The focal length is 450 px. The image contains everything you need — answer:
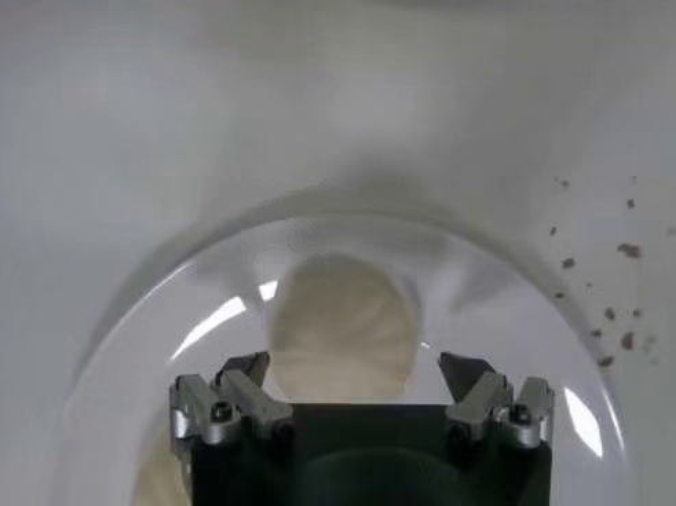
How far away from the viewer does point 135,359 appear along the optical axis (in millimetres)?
246

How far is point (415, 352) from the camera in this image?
26.5 centimetres

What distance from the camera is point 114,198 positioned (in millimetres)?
268

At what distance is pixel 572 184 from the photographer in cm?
28.0

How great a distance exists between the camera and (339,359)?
0.262m

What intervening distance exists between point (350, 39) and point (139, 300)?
0.198 m

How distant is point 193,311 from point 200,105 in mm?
125

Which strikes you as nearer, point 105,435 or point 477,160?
point 105,435

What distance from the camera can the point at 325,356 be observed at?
0.861 feet

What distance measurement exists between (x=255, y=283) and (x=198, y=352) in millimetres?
51

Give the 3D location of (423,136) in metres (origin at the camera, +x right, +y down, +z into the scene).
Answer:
(0.052, -0.071, 0.276)

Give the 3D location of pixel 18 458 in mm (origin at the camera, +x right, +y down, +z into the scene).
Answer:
(-185, 119, 256)

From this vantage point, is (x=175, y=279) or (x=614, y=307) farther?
(x=614, y=307)

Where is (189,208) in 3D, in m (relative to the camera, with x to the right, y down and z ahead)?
(-0.089, -0.027, 0.269)

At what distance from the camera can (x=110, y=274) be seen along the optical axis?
0.265 meters

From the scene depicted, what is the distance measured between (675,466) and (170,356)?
31.0 cm

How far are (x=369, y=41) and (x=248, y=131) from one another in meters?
0.093

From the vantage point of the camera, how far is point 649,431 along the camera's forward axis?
27.4 cm

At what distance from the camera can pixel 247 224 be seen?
27.0 centimetres

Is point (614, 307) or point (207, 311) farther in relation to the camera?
point (614, 307)

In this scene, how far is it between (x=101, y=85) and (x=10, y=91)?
5.4 centimetres
